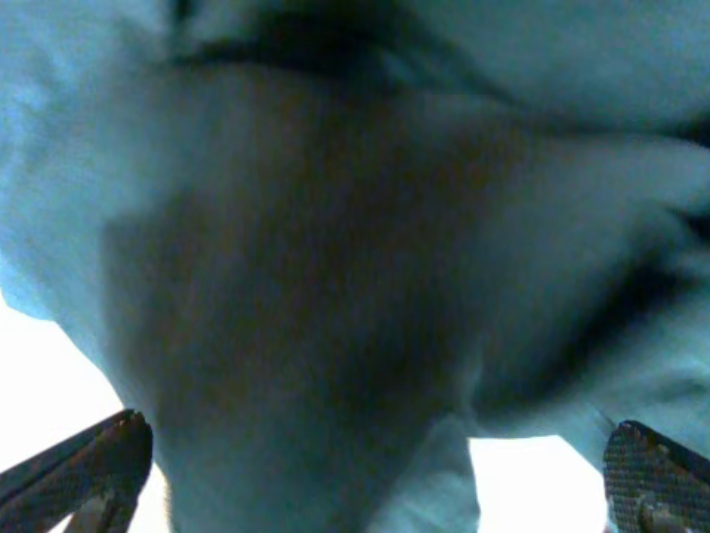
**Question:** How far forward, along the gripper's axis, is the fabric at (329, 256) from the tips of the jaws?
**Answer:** 10.5 cm

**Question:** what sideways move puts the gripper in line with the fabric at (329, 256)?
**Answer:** left 2.1 cm

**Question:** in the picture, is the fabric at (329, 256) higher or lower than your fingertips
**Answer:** higher

